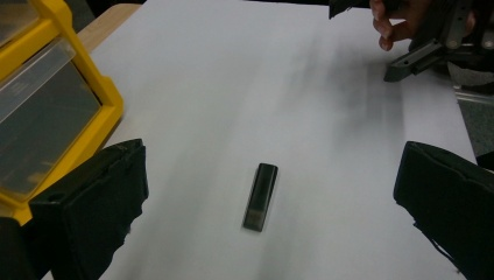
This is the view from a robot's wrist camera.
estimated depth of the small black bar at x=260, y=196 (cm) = 21.8
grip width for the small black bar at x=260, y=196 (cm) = 1.6
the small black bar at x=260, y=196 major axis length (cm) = 6.0
